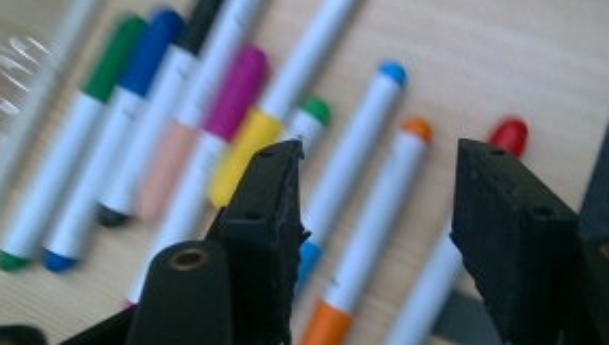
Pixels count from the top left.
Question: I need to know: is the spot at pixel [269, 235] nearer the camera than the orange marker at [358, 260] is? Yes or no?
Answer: yes

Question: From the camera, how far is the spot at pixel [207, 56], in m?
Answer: roughly 0.223 metres

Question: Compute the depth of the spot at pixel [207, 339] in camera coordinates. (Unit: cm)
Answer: roughly 5.6 centimetres

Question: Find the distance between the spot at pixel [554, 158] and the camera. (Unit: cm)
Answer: roughly 20.2 centimetres

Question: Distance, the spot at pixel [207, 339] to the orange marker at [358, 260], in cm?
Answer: roughly 15.1 centimetres

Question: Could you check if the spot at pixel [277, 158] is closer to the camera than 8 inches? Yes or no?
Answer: yes

